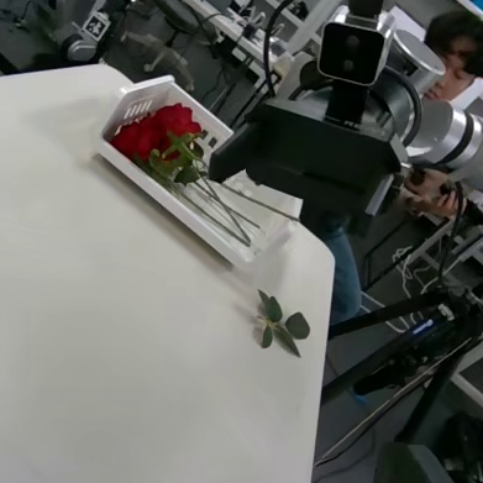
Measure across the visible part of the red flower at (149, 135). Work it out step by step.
Real span ≈ 14.6 cm
Edge pixels: (120, 151), (192, 113)
Span in pixels = sqrt((192 - 120)^2 + (151 - 113)^2) = 81 px
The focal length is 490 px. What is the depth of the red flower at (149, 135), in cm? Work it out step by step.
Distance from the camera = focal length * real span / span in pixels = 490 * 14.6 / 81 = 88.3 cm
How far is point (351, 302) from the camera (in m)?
1.698
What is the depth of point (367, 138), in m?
0.324
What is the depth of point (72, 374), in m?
0.488
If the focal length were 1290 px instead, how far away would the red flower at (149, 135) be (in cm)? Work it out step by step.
Distance from the camera = focal length * real span / span in pixels = 1290 * 14.6 / 81 = 232.5 cm
